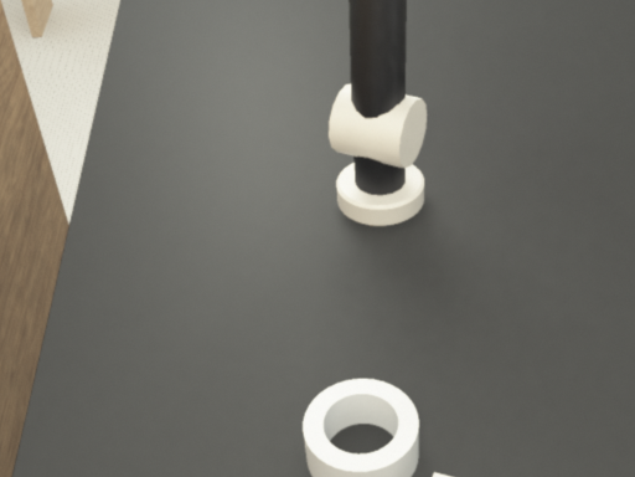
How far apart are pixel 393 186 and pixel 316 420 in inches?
15.72

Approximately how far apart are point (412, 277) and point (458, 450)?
0.266 metres

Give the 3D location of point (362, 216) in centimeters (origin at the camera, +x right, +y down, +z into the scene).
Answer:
(6.1, -2.9, 123.8)

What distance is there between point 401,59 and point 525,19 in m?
0.634

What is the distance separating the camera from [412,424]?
92.8cm

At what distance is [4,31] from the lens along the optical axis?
6.258 ft

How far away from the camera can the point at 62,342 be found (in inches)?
44.14

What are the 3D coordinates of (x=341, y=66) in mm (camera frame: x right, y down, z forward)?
(41, -293, 1579)

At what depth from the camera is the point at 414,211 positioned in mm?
1249

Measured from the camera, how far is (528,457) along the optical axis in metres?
0.944

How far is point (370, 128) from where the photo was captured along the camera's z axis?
1166 mm

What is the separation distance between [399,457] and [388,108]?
17.83 inches

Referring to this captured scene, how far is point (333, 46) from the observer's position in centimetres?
163.4

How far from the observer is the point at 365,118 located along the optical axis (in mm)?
1168

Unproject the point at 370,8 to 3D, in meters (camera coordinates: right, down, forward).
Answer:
(0.061, -0.268, 1.077)

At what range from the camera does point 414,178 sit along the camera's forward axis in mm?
1263
